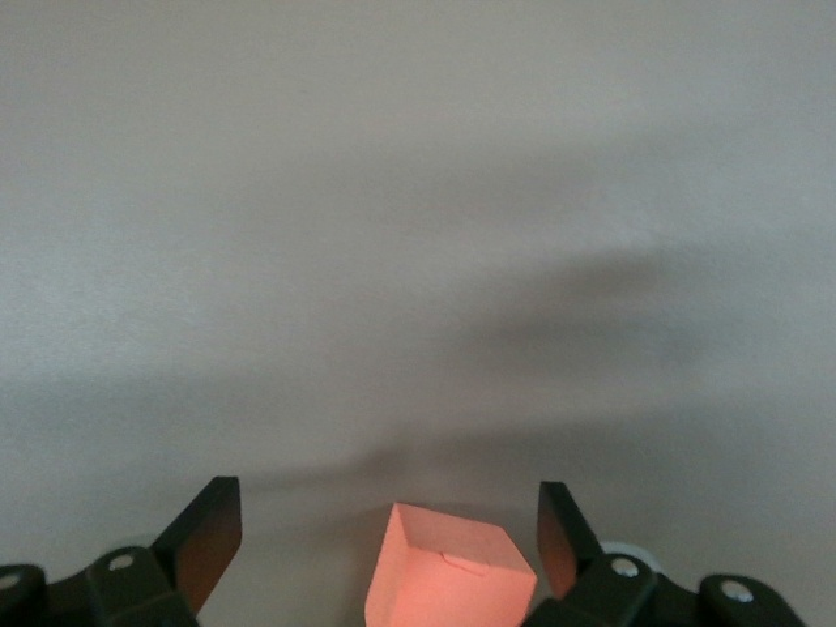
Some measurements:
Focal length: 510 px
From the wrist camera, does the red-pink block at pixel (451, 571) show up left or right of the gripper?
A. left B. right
B
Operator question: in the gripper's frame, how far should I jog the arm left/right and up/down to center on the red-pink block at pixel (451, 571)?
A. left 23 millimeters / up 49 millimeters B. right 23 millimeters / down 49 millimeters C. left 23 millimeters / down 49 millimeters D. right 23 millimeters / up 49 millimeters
B
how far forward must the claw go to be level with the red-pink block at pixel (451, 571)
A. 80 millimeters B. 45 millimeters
B
